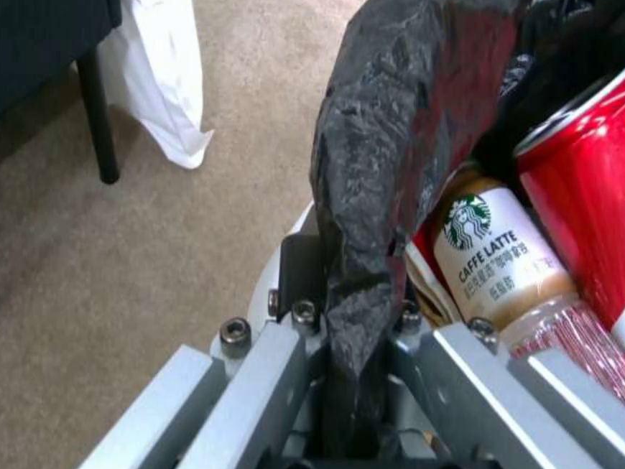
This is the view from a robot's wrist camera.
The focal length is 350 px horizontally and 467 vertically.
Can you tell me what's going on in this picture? A metal gripper is holding black plastic at the edge of a container with a Starbucks drink and a red can in it, above a beige carpet.
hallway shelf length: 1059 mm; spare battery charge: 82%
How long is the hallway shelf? The hallway shelf is 1059 mm long.
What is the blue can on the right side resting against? The can is red, not blue.
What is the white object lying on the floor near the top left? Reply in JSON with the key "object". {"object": "white bag"}
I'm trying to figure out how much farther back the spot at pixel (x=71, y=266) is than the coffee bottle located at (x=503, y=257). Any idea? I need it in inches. The spot at pixel (x=71, y=266) is farther by 10.2 in.
